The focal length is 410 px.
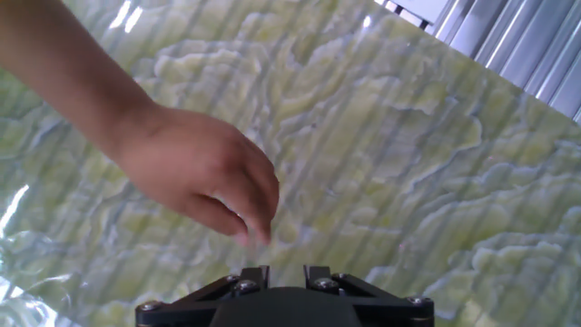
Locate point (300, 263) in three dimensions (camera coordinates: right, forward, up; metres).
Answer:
(0.009, 0.566, -0.144)

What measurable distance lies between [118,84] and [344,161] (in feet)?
1.093

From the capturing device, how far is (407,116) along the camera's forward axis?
0.558 metres

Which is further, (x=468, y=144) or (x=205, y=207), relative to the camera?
(x=468, y=144)

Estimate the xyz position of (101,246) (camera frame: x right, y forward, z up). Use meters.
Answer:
(-0.267, 0.573, -0.120)

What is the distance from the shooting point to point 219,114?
565 millimetres

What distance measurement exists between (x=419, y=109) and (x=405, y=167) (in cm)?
8.1

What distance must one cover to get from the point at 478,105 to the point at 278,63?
0.910ft

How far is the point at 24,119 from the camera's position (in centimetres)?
57.2

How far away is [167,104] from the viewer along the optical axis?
0.567 m

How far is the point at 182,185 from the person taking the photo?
0.986 feet

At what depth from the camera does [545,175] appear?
0.555 metres

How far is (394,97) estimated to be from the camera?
21.97 inches

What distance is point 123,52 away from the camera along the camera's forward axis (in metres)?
0.567

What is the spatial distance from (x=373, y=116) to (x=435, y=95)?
0.286ft

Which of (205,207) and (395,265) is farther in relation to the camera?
(395,265)

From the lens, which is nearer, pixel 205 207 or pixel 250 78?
pixel 205 207

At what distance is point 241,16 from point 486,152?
0.380 m

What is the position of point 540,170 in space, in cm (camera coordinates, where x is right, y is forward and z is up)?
(33.3, 55.5, -1.4)

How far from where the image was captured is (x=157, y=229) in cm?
57.0

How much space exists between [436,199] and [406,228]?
57 millimetres
